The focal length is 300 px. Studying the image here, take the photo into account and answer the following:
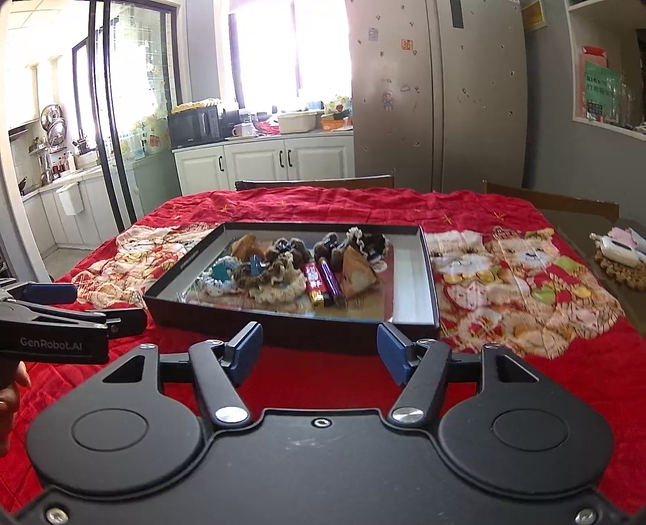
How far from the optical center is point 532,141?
121.9 centimetres

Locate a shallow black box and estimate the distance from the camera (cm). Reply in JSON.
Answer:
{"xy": [282, 325], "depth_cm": 27.2}

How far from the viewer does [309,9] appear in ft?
5.721

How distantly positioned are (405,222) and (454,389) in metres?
0.365

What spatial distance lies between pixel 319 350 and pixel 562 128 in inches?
56.40

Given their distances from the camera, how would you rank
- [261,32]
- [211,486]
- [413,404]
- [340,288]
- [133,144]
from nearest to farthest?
[211,486] → [413,404] → [340,288] → [133,144] → [261,32]

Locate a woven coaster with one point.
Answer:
(622,273)

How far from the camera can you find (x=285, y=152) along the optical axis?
1.867m

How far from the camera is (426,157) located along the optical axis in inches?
54.13

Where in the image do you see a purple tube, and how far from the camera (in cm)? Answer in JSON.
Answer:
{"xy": [332, 280], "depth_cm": 34.3}

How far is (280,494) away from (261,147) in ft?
6.650

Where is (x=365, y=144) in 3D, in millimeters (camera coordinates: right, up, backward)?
(224, 542, -1416)

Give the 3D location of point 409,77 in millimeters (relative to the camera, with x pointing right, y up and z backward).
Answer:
(421, 838, -1206)

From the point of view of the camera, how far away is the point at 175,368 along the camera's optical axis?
3.13 inches

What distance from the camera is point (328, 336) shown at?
0.874ft

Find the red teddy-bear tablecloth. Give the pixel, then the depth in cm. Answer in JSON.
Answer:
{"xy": [525, 282], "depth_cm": 33.5}

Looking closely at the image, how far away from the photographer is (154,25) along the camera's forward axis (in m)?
1.624

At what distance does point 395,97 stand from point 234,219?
1.084m

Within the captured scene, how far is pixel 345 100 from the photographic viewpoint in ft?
6.034

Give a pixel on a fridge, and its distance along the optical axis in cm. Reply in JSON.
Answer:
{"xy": [436, 101], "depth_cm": 123.4}

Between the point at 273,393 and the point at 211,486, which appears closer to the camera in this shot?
the point at 211,486

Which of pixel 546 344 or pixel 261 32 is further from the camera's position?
pixel 261 32
